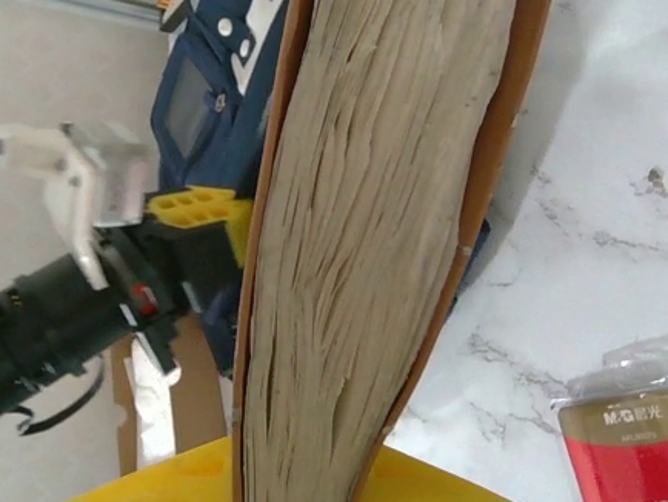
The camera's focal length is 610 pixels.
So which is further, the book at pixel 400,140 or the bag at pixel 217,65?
The bag
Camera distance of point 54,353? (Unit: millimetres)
297 mm
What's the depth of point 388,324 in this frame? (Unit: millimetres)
65 mm
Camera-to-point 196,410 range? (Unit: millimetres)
610 mm
